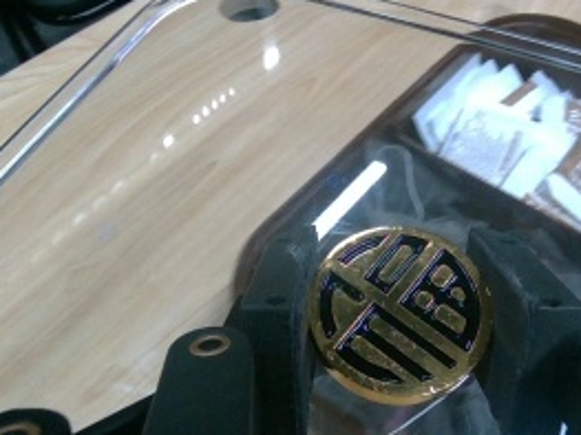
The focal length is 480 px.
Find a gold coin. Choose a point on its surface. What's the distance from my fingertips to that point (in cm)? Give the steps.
Where the fingertips would meet: pixel (390, 279), depth ≈ 11.2 cm
Gold coin: pixel (400, 314), depth ≈ 9.2 cm
Ahead = object depth - fingertip depth = 9.2 - 11.2 = -2.0 cm
Right of the fingertips ≈ 0.0 cm
Down from the fingertips ≈ 0.6 cm
Distance = sqrt(ahead^2 + right^2 + down^2) = sqrt((-2.0)^2 + 0.0^2 + 0.6^2) = 2.1 cm
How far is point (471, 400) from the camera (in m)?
0.172
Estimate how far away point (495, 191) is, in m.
0.216
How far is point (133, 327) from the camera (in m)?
0.240
